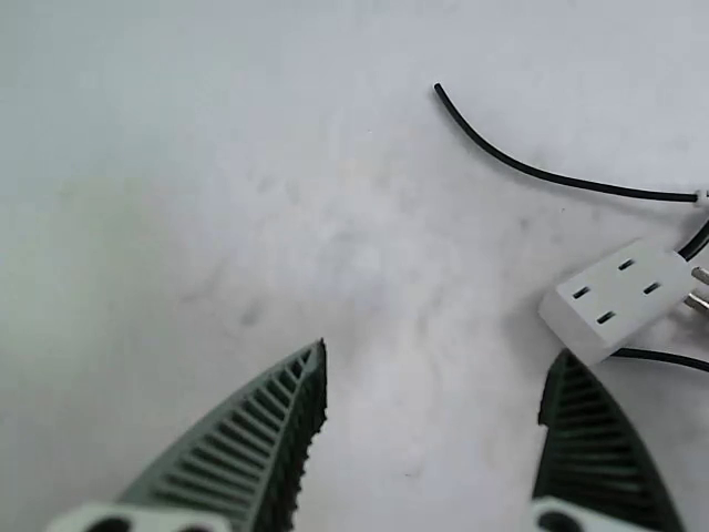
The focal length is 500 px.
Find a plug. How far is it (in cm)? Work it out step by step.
Location: (624, 293)
Endpoints: (558, 336), (679, 256)
Size in pixels = sqrt((679 - 558)^2 + (336 - 256)^2) = 145 px
Actual size: about 4.9 cm
Distance = focal length * actual size / size in pixels = 500 * 4.9 / 145 = 16.9 cm
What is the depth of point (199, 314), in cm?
18.5
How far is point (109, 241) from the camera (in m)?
0.20
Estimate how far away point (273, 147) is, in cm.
20.3
